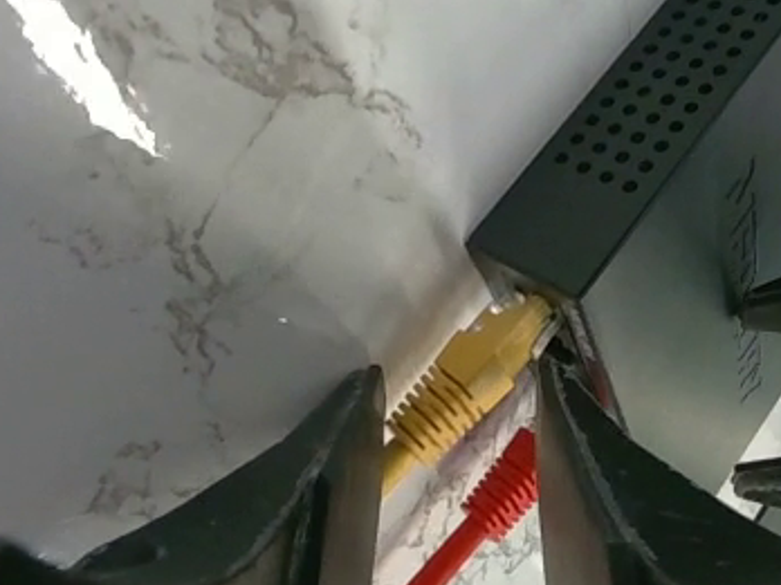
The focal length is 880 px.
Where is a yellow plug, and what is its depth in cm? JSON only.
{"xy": [474, 370], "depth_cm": 15.1}
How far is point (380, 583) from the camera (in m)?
0.186
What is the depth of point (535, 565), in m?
0.253
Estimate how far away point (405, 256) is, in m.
0.146
